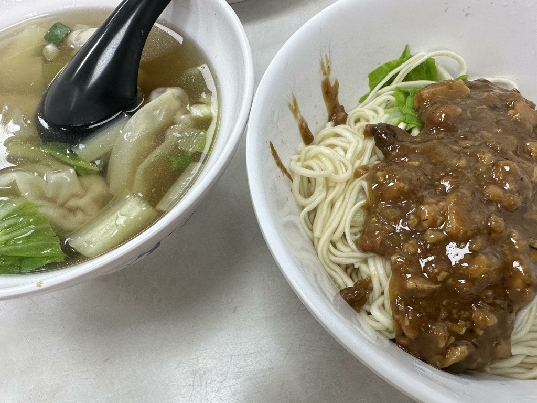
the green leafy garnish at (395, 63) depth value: 0.234 m
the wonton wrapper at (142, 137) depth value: 0.212 m
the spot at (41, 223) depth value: 0.187 m
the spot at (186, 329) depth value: 0.201 m
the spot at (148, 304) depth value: 0.207 m
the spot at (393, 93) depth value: 0.231 m
